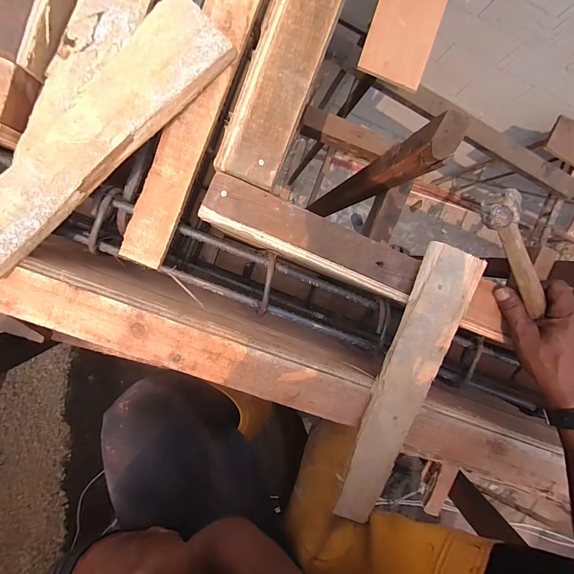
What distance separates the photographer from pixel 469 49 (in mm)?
1862

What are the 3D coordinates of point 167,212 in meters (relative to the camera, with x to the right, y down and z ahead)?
(-0.138, -0.086, 0.361)

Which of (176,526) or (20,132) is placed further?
(20,132)

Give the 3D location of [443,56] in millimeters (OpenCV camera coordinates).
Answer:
(983, -1455, 1974)

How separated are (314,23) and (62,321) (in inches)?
16.42

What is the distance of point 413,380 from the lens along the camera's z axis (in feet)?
1.21

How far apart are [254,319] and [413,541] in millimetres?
307

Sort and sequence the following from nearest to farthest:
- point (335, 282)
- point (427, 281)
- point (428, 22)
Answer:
point (427, 281), point (335, 282), point (428, 22)

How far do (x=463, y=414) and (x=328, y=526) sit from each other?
0.755ft

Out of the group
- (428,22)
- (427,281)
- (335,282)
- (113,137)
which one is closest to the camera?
(113,137)

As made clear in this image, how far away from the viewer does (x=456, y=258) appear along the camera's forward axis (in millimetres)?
359

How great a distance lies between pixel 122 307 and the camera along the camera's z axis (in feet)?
1.12

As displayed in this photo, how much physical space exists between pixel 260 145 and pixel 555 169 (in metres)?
2.29

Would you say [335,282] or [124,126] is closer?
[124,126]

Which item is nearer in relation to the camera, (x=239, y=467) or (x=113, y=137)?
(x=113, y=137)

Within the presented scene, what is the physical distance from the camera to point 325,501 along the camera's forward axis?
43.7 cm

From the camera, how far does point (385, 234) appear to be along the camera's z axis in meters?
0.78

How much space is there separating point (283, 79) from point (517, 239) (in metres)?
0.31

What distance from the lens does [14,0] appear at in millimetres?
296

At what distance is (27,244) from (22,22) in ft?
0.70

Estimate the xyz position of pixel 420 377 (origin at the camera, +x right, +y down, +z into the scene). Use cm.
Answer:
(15.7, 10.6, 36.9)

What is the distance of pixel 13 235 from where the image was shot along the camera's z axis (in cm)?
30.6

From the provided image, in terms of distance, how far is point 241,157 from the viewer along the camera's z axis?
339 millimetres
